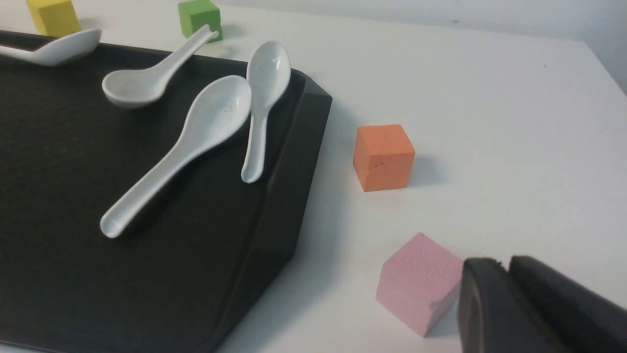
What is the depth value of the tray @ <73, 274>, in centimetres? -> 23.9cm.
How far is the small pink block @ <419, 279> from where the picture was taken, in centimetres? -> The camera is 21.4cm from the small pink block @ <419, 279>.
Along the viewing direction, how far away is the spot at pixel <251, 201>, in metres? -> Close to 0.286m.
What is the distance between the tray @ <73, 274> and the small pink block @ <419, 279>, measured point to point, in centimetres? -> I'd say 18.1cm.
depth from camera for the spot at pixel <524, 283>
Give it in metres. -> About 0.103m from the camera.
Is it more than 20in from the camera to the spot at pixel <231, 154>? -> No
